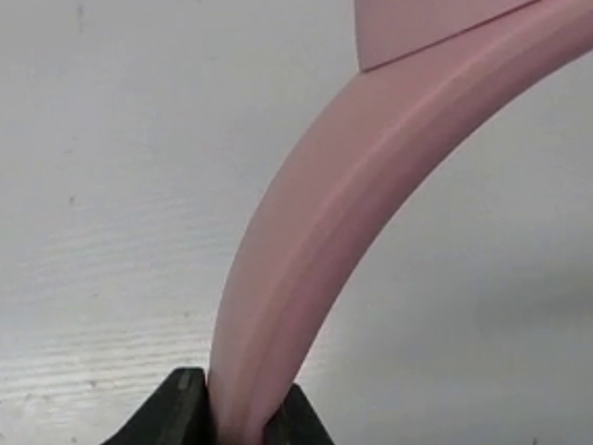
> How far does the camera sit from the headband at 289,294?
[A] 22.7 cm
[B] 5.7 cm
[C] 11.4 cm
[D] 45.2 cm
[C]
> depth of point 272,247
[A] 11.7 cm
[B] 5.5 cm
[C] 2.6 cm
[A]
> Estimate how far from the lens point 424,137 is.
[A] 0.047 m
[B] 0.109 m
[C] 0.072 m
[B]
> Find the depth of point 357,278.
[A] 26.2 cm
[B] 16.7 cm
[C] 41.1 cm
[C]
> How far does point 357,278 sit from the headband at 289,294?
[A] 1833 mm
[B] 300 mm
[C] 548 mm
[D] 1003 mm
[B]
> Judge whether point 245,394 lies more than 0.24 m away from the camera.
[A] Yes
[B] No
[B]
